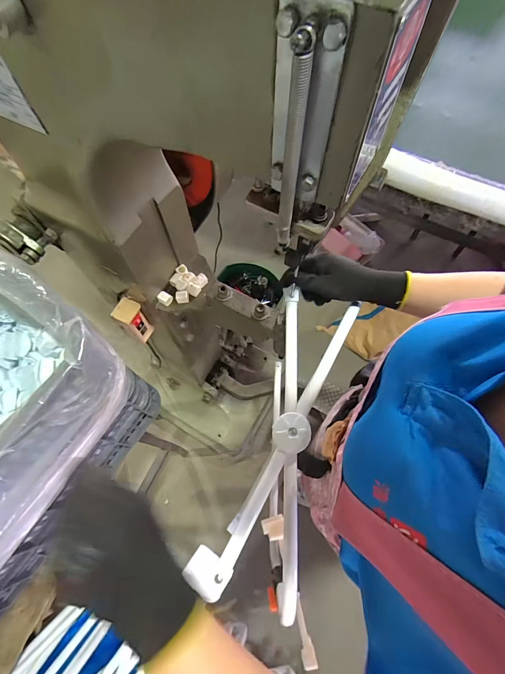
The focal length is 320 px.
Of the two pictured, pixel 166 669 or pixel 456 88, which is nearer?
pixel 166 669

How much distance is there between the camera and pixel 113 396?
21.00 inches

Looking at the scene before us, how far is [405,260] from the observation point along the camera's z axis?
2.002 metres

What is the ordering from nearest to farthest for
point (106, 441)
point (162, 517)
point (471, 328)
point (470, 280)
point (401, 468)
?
point (401, 468), point (471, 328), point (470, 280), point (106, 441), point (162, 517)

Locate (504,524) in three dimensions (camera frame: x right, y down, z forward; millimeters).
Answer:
(111, 82, 142)

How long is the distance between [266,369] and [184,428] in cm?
44.2

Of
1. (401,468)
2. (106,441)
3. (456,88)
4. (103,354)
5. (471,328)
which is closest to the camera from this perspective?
(401,468)

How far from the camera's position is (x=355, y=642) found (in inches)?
62.22

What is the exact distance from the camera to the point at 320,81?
177 mm

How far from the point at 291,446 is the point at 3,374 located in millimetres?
501

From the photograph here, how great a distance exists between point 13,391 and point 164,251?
0.347 m

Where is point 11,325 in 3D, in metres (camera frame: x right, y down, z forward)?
(-0.424, -0.020, 0.566)

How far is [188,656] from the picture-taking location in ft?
0.757

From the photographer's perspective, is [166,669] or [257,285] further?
[257,285]

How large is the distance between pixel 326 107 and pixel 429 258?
2.048 meters

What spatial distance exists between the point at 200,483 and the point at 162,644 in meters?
1.209

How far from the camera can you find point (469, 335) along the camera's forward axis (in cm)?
24.5

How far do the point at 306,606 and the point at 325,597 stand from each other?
4.49 inches

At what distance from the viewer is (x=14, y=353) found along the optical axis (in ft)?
1.777

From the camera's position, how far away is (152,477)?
3.499 feet

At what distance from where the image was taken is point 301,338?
183.1cm

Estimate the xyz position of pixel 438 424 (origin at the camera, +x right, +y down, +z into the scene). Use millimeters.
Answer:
(125, 59, 216)

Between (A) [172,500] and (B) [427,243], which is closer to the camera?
(A) [172,500]
